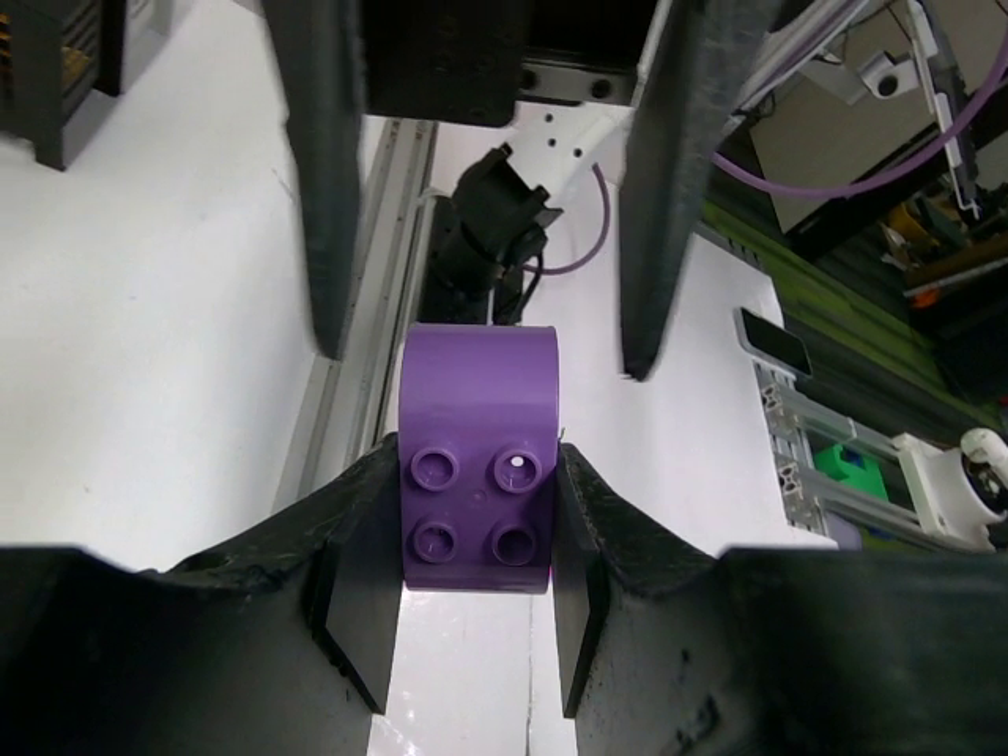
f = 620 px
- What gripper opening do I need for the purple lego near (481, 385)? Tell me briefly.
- Approximately 3.2 cm.
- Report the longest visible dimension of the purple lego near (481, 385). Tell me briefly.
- Maybe 5.7 cm.
